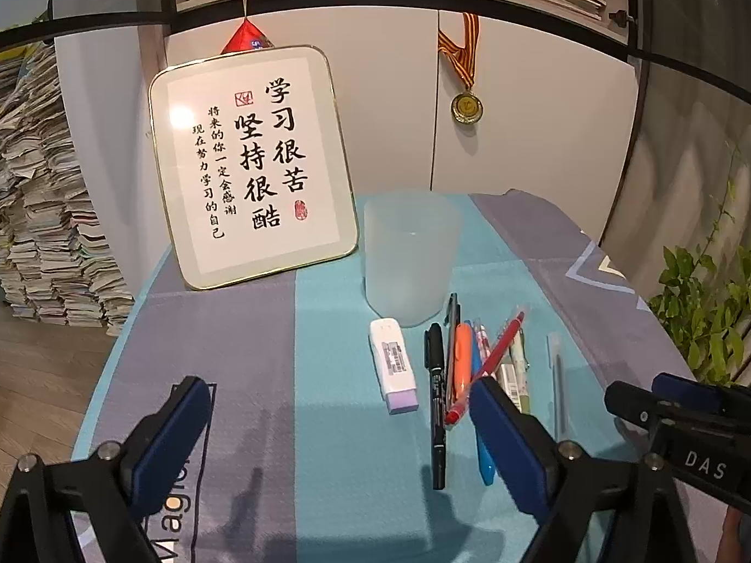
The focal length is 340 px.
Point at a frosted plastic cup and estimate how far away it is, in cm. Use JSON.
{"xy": [410, 253], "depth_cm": 23.5}
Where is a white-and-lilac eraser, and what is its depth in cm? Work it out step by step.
Position in the image: (392, 365)
Opposite edges: (376, 369), (409, 361)
Size in pixels = √((409 − 376)² + (369 − 361)²) = 34 px
True size ≈ 2.5 cm
Distance = focal length × true size ÷ size in pixels = 340 × 2.5 ÷ 34 = 25.0 cm
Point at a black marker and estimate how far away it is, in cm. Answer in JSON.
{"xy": [436, 405], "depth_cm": 21.8}
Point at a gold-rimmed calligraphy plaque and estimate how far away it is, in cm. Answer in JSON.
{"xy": [255, 165], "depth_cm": 31.1}
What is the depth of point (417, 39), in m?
0.48
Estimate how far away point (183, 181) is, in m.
0.29
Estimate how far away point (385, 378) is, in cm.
22.7
